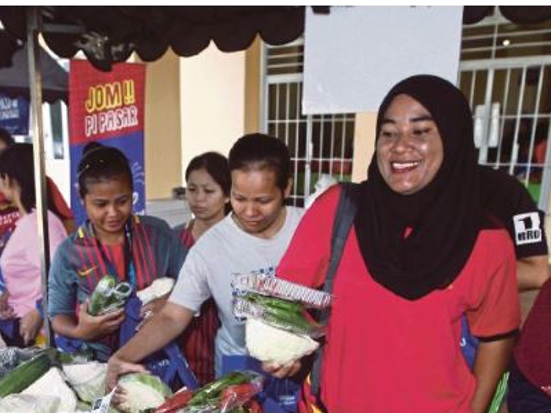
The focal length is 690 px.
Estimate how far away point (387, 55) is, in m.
1.777
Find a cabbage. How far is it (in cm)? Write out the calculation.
Location: (276, 343)
Edges: (246, 336), (312, 351)
Apparent span = sqrt((312 - 246)^2 + (351 - 336)^2) = 68 px
Physical span ≈ 14.5 cm
Depth = focal length * physical span / apparent span = 690 * 14.5 / 68 = 147.1 cm
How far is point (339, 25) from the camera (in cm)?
179.3
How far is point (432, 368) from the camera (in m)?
1.468
